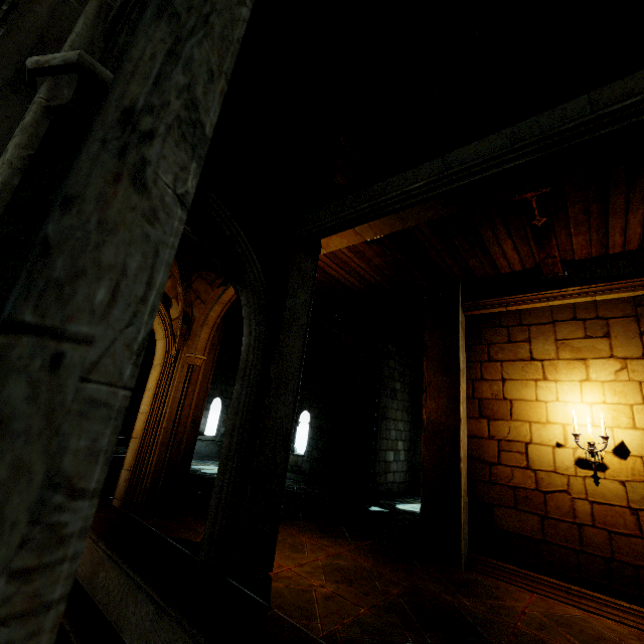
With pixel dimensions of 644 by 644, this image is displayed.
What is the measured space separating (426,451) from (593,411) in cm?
274

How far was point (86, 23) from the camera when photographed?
1288 millimetres

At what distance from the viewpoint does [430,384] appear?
6492mm

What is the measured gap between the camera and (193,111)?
0.43m

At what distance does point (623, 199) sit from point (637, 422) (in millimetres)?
3201

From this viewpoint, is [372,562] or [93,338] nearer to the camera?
[93,338]

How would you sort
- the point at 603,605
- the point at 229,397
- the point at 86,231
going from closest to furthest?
the point at 86,231 < the point at 603,605 < the point at 229,397

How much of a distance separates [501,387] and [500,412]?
0.44 metres

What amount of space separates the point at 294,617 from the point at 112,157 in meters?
4.33

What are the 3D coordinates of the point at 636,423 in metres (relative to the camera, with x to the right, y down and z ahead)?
(4.64, 1.49, 4.75)

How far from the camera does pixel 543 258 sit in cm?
527

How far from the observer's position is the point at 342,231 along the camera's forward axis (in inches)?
192

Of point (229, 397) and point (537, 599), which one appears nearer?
point (537, 599)

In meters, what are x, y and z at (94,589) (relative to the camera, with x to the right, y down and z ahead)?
(-3.15, 3.69, 4.45)

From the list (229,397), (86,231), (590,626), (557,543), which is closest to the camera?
(86,231)

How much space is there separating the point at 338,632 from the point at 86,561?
4123 millimetres

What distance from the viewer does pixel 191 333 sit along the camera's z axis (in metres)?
6.78

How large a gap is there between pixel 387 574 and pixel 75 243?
583cm

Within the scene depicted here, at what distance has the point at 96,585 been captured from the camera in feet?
14.6

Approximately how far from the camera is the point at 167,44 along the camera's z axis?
0.42m

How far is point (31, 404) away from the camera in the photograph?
0.91 feet

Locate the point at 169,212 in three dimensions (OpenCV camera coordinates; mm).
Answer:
(-189, -135, 399)

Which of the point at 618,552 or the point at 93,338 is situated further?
the point at 618,552
